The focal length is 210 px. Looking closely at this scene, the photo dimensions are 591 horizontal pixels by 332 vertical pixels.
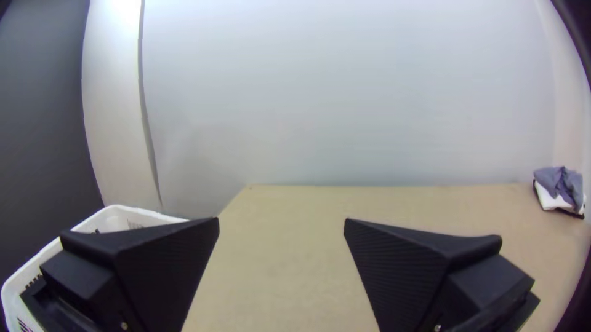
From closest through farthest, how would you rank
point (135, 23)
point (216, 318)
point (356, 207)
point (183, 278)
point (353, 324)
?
point (183, 278) < point (353, 324) < point (216, 318) < point (356, 207) < point (135, 23)

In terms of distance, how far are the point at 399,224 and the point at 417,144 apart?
0.291 meters

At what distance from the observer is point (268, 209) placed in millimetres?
469

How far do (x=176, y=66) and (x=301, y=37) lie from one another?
39.2 centimetres

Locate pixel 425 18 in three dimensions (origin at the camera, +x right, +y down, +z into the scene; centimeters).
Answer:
(41.8, -43.9, 38.1)

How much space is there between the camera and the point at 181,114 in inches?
24.04

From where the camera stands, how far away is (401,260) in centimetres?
5.9

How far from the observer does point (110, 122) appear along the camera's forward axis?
0.668 metres

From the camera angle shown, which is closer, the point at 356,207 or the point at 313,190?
the point at 356,207

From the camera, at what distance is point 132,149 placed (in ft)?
2.274

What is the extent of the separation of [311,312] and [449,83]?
0.664 m

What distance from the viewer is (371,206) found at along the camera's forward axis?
436mm

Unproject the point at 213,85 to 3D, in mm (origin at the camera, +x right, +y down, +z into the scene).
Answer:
(-193, -247, 560)

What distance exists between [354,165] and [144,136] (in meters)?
0.721

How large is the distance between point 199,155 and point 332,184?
1.382ft

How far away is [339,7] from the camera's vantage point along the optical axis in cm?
42.6

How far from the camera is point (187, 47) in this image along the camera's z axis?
0.528 m

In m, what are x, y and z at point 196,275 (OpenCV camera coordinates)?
(-0.036, 0.045, 0.078)

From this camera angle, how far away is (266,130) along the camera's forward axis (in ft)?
1.921

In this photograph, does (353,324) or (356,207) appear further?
(356,207)

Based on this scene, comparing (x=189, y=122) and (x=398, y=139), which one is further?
(x=189, y=122)

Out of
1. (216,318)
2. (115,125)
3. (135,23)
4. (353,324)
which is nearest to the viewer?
(353,324)

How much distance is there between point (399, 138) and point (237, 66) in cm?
49.4
